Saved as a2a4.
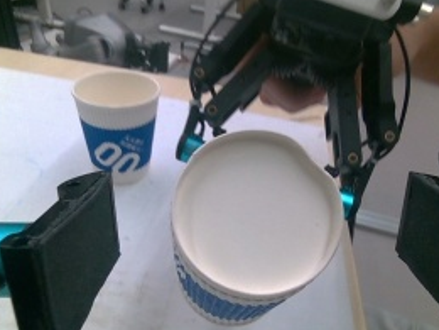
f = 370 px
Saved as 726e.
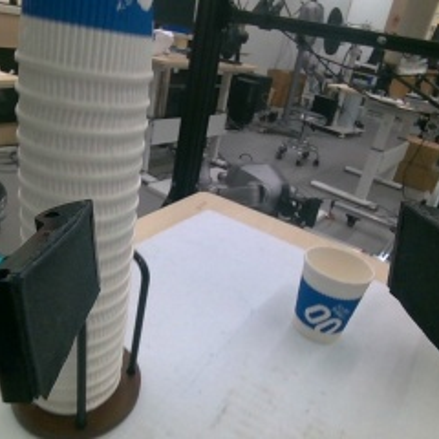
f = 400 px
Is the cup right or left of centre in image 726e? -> right
